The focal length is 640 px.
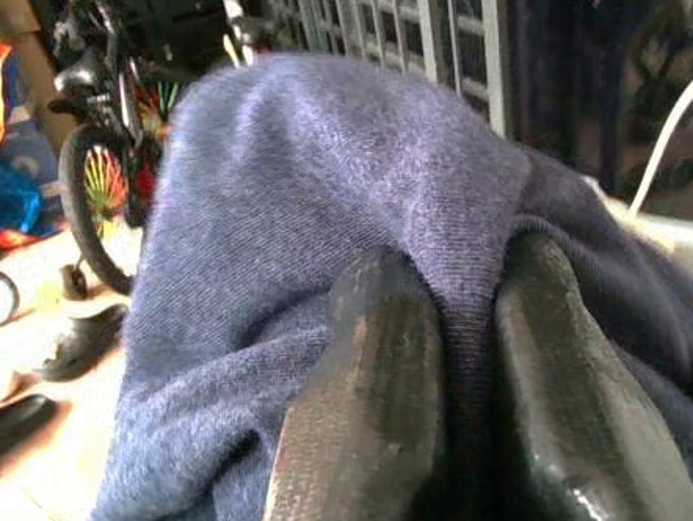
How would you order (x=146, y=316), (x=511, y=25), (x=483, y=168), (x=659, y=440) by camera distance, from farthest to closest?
(x=511, y=25) → (x=146, y=316) → (x=483, y=168) → (x=659, y=440)

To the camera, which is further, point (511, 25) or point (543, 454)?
point (511, 25)

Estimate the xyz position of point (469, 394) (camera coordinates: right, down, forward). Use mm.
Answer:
(14, 15, 73)

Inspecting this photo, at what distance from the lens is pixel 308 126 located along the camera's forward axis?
0.345ft

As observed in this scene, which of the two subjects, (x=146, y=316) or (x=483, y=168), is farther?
(x=146, y=316)

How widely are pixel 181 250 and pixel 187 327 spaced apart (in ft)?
0.044

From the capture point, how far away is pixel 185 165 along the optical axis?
0.373 ft

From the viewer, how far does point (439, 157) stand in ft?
0.288

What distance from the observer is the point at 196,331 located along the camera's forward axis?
0.374 feet

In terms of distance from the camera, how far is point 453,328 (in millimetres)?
75

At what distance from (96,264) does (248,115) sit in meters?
1.214

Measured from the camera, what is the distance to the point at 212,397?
3.96 inches

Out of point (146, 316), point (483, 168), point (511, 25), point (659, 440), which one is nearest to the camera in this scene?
point (659, 440)

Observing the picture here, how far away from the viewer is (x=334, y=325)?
0.255 feet

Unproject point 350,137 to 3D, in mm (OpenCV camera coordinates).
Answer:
(1, -19, 99)

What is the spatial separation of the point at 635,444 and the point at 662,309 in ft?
0.213

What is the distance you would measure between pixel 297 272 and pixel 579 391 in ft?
0.176

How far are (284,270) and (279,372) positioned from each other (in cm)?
1.7

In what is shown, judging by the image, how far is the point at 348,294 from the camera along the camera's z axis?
0.266 feet

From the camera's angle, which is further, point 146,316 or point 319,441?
point 146,316

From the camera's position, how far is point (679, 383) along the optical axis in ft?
0.369

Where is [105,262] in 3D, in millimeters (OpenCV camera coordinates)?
(-454, 3, 1245)

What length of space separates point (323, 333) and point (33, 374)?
4.503ft
